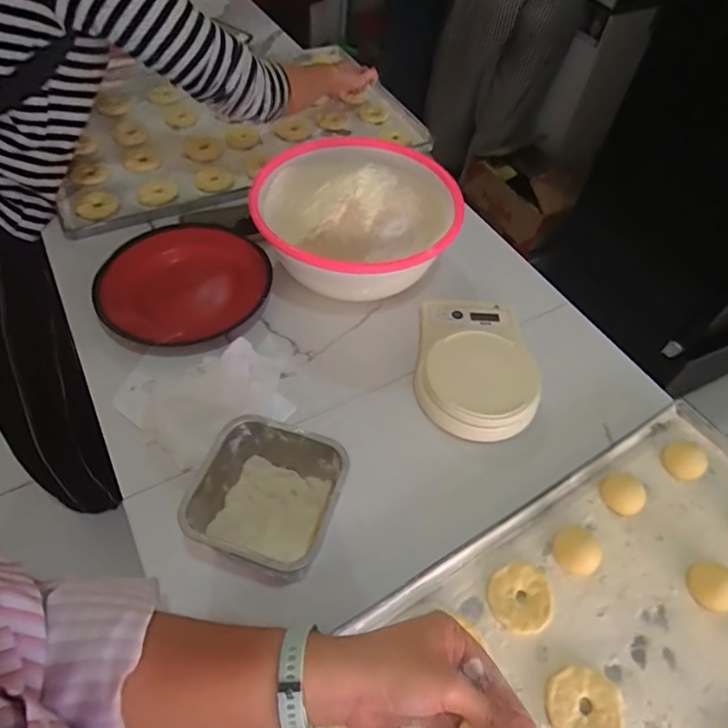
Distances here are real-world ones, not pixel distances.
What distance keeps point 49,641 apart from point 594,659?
419mm

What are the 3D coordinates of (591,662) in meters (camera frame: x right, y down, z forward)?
(0.196, 0.257, 0.446)

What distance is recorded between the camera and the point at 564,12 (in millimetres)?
1395

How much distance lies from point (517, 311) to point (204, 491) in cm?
46.3

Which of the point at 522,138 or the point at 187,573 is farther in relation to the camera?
the point at 522,138

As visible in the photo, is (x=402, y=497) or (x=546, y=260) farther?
(x=546, y=260)

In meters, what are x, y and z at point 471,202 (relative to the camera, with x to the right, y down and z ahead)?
(0.353, -0.529, 1.696)

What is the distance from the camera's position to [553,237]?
1576 mm

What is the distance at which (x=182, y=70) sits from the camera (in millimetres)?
645

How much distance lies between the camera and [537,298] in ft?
2.291

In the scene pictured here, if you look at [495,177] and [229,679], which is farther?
[495,177]

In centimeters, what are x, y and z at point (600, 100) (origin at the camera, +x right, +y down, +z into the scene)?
(71.1, -79.5, 156.0)

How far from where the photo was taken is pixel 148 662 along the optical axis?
12.22 inches

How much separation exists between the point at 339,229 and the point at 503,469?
340 mm

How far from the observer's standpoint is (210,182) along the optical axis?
81.4 cm

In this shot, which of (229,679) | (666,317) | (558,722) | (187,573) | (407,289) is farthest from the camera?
(666,317)

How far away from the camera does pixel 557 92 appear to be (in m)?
1.556

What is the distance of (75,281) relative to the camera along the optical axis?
794 mm

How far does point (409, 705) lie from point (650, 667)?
0.267m

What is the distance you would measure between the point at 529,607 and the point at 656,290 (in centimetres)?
118.6

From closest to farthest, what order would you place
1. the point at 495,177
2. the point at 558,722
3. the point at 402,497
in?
the point at 558,722, the point at 402,497, the point at 495,177

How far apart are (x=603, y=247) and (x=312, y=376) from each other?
46.18 inches

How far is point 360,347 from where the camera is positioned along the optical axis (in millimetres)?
664
